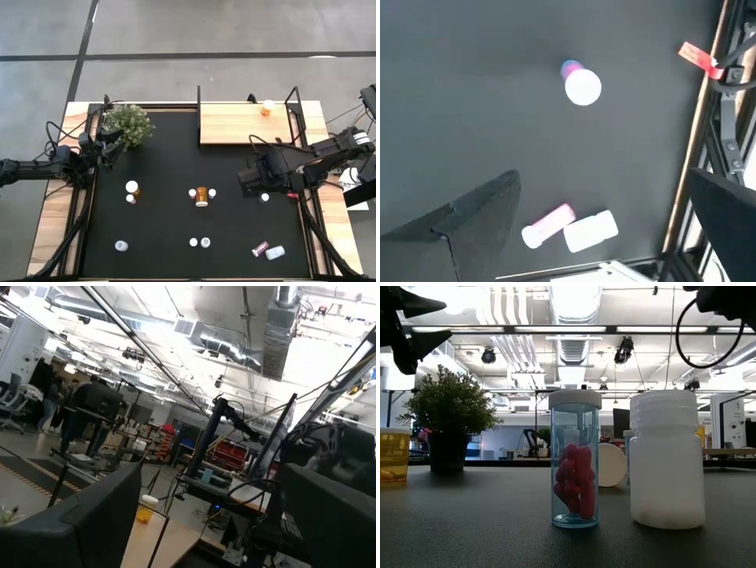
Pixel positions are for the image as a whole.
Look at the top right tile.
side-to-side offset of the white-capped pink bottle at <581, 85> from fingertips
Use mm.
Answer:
14mm to the left
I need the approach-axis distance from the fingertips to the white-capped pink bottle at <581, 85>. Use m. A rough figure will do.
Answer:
Approximately 0.10m
